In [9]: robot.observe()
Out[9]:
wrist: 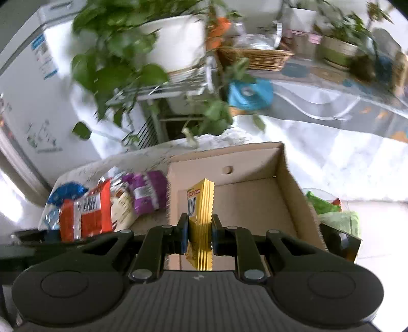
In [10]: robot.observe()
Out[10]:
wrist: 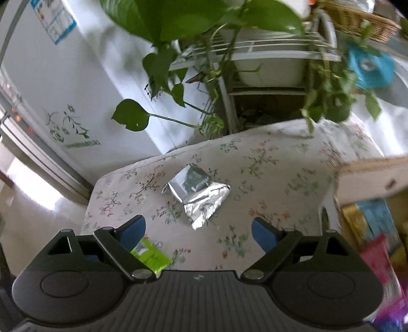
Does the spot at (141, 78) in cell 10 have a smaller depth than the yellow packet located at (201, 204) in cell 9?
No.
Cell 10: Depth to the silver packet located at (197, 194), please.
25.2 cm.
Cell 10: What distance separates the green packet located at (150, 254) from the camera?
23.4 cm.
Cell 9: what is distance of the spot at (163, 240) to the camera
8.3 cm.
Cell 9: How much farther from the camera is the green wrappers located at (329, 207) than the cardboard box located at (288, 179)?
14.6 cm.
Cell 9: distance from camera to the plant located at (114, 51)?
25.7 cm.
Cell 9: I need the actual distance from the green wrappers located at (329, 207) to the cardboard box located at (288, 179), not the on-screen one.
27.5 cm.
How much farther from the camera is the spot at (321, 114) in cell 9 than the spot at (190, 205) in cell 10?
13.4 cm.
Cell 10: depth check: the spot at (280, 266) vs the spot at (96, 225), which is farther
The spot at (96, 225).
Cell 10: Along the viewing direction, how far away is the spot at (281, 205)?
22.8 cm.
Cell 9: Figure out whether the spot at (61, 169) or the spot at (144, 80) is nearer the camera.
The spot at (144, 80).
